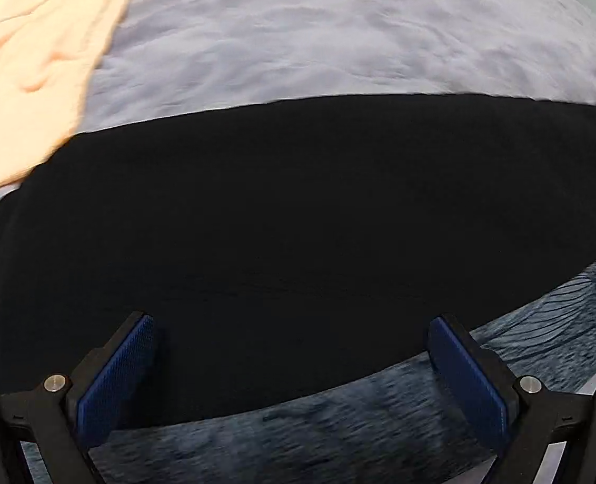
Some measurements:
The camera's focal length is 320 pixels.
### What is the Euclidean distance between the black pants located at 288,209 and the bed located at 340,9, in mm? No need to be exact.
200mm

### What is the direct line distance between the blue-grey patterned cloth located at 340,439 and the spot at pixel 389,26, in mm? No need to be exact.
258mm

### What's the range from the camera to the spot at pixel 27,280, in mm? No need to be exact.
115mm

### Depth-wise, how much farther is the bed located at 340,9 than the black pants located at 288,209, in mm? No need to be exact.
87mm

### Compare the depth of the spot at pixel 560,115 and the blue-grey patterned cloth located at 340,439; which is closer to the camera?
The blue-grey patterned cloth located at 340,439

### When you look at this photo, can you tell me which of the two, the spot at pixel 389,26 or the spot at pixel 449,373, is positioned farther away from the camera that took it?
The spot at pixel 389,26

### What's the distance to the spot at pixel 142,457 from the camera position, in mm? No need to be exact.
93mm

